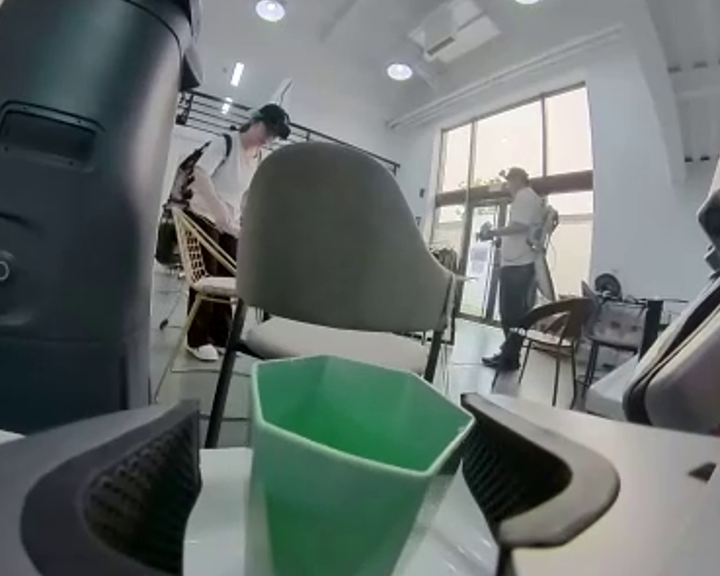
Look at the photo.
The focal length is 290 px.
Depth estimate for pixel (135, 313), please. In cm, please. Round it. 36
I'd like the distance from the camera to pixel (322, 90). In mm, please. 5089
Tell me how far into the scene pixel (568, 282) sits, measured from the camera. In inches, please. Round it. 157
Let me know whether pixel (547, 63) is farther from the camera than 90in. Yes.
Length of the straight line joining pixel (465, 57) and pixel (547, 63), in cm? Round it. 161
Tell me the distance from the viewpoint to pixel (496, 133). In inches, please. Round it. 191
